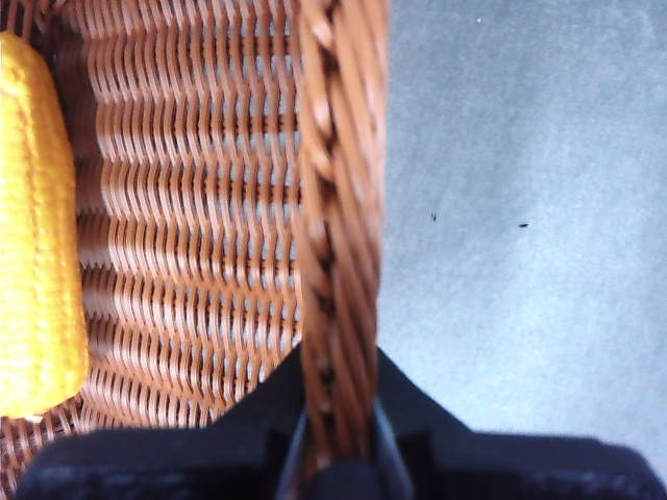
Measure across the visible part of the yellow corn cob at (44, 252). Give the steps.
Actual span: about 15.6 cm
Edges: (44, 63), (44, 414)
Span in pixels = 414 - 63 = 351 px
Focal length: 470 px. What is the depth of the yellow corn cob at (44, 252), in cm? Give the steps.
Distance = focal length * actual span / span in pixels = 470 * 15.6 / 351 = 20.9 cm
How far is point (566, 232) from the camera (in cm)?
28.9
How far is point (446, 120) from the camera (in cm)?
27.7
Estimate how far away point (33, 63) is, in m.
0.202
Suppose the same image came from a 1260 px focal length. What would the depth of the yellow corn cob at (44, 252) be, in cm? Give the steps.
Distance = focal length * actual span / span in pixels = 1260 * 15.6 / 351 = 56.0 cm
